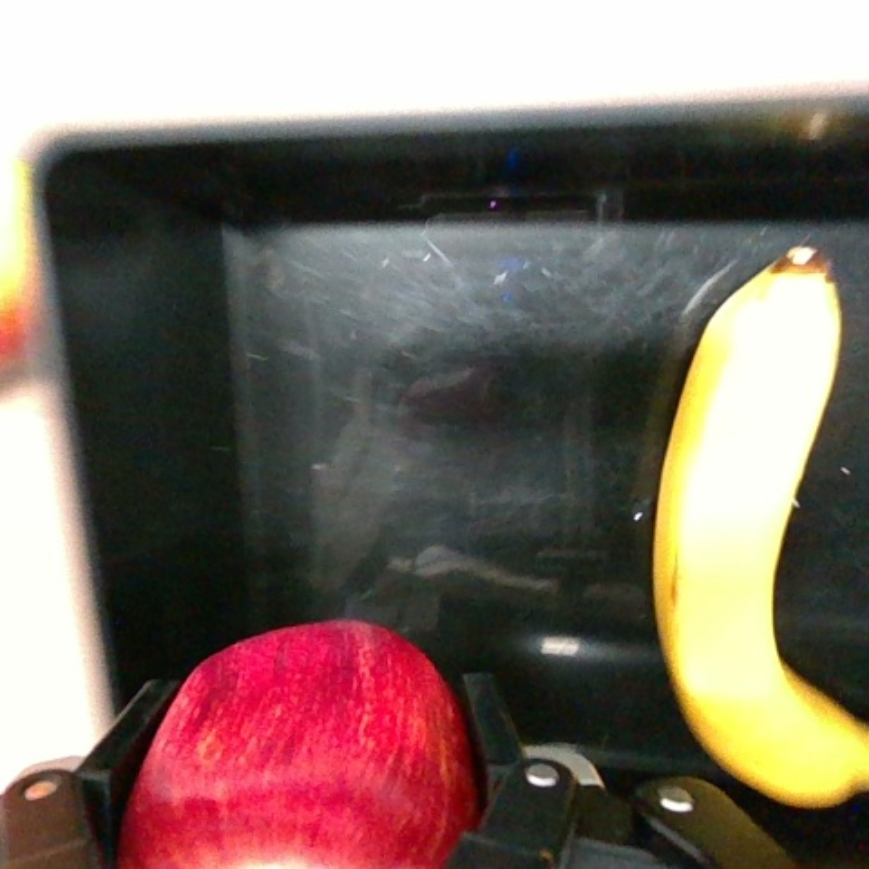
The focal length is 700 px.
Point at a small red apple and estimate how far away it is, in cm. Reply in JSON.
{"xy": [310, 750], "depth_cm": 11.8}
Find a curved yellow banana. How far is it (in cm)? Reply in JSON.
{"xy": [761, 375], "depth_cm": 19.7}
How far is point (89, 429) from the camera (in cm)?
18.0
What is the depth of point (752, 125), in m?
0.143
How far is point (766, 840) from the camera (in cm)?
9.5
